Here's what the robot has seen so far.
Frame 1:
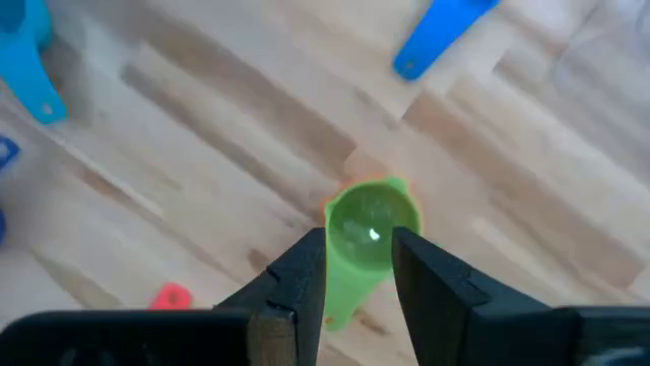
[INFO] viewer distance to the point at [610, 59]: 31.8cm
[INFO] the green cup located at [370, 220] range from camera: 29.3cm
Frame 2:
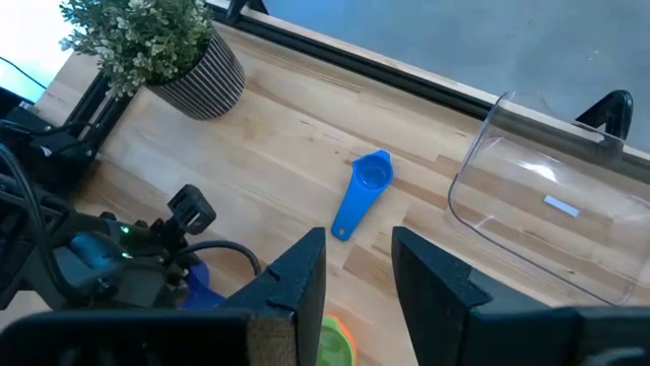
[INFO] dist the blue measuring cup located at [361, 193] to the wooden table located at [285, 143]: 14.8cm
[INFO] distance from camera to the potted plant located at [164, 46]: 37.3cm
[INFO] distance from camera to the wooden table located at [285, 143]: 51.2cm
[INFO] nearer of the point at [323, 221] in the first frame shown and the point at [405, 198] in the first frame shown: the point at [405, 198] in the first frame shown
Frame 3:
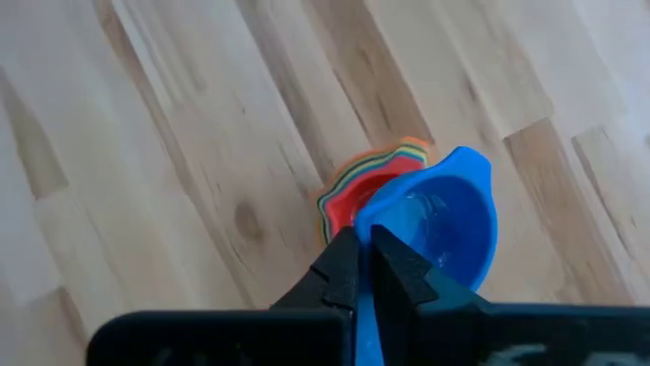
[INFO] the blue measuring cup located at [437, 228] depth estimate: 13.3cm
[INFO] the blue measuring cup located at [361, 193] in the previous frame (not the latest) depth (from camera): 45.1cm
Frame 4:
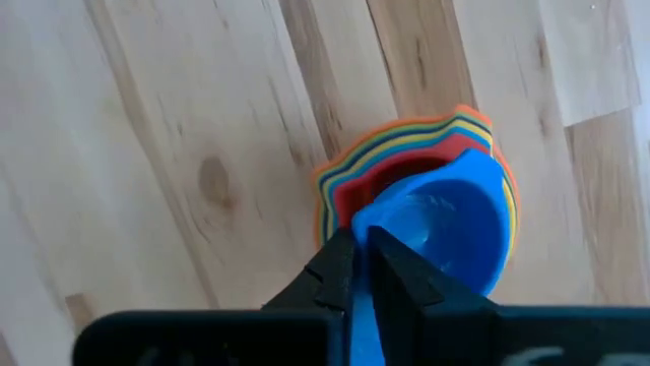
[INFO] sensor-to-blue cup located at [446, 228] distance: 12.7cm
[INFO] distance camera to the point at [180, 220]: 19.1cm
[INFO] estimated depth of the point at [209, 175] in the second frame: 52.2cm
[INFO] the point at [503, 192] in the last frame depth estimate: 11.6cm
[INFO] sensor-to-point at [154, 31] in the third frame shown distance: 25.7cm
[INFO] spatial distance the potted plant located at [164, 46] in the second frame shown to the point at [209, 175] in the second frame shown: 20.6cm
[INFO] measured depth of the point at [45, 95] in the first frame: 29.9cm
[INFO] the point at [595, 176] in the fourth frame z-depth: 18.9cm
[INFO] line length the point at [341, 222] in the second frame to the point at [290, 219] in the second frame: 7.9cm
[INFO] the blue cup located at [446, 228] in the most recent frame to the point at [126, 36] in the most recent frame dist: 18.9cm
